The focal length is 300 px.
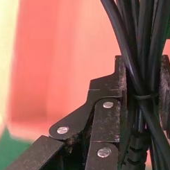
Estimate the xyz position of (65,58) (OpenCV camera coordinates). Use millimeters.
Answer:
(-18, -28, 309)

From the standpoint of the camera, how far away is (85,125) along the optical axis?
11.2 cm

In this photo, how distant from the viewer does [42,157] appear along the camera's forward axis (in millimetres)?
98

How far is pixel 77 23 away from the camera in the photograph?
301 millimetres

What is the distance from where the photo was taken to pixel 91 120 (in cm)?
11.8

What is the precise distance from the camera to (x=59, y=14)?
0.313 m

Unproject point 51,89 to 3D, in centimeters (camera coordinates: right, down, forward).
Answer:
(-3.3, 0.4, 31.7)

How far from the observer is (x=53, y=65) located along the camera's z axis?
1.038ft

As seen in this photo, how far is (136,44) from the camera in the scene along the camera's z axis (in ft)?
0.454

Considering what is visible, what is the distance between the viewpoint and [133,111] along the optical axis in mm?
146

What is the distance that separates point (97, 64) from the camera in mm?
286

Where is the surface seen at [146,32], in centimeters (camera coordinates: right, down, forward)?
(2.8, -2.4, 13.3)
